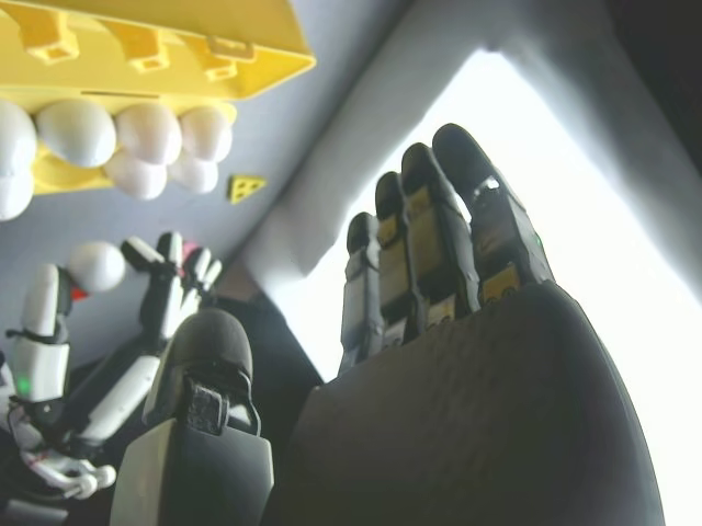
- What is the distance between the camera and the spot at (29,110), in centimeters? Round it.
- I'd estimate 18 cm.
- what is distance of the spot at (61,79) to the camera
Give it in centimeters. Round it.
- Approximately 18 cm.
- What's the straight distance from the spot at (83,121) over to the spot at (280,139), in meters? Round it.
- Roughly 0.22 m in a straight line.
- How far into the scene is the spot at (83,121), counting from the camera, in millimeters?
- It's roughly 196 mm from the lens.
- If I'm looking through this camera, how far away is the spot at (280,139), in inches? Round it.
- Roughly 16 in from the viewpoint.
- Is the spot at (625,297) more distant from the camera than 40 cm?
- No
